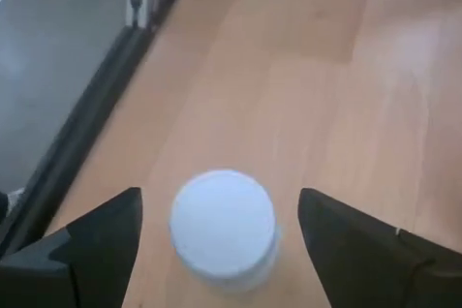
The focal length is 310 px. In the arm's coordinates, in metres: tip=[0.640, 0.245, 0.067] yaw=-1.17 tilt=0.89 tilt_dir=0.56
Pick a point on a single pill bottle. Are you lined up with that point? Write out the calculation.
Single pill bottle: pixel (223, 225)
Spot straight below the gripper: (220, 209)
Error right in the image ~ 0.002 m
Error up in the image ~ -0.011 m
Image right, in the arm's axes = (cos(yaw), sin(yaw)) = (cos(-1.17), sin(-1.17)) = (0.390, -0.921)
Image up, in the arm's axes = (-sin(yaw), cos(yaw)) = (0.921, 0.390)
Move = error right * image right + error up * image up = 0.002 * (0.390, -0.921) + (-0.011) * (0.921, 0.390) = (-0.009, -0.006) m
Target = tip + move = (0.640, 0.245) + (-0.009, -0.006) = (0.631, 0.239) m
Distance to move = sqrt((-0.009)**2 + (-0.006)**2) = 0.011 m
Lined up (within 0.02 m)? 0.011 < 0.02, so yes
